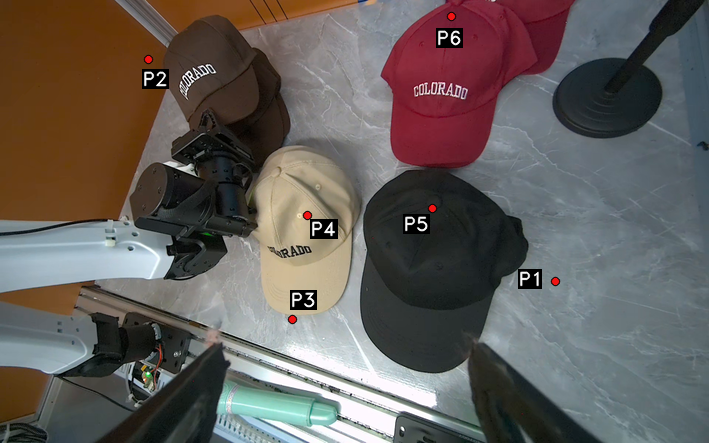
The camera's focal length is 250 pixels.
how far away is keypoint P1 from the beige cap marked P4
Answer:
346 millimeters
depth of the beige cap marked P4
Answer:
367 millimeters
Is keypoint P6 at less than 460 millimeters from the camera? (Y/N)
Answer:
Y
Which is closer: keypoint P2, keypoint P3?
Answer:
Keypoint P3
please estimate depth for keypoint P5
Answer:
296 millimeters
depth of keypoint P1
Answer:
326 millimeters
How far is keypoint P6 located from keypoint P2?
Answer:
859 millimeters
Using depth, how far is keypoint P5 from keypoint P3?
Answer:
299 millimeters
